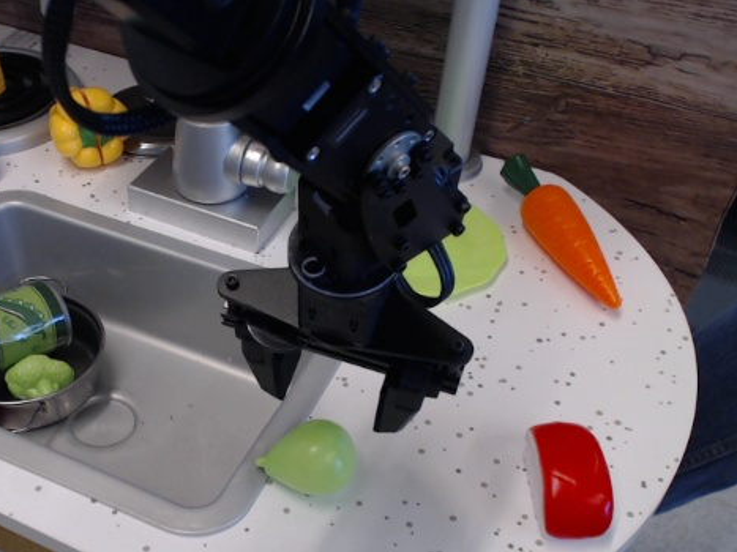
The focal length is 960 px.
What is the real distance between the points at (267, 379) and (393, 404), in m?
0.056
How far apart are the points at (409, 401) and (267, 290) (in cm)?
7.1
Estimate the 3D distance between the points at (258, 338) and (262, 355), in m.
0.010
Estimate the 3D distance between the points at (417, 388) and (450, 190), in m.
0.091
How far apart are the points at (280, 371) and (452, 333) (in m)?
0.081
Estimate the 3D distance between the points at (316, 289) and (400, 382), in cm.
6.9
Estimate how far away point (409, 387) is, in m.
0.370
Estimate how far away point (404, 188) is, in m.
0.272
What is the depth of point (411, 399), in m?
0.376
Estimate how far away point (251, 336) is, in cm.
38.4
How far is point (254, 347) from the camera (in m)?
0.387
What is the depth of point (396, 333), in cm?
36.3
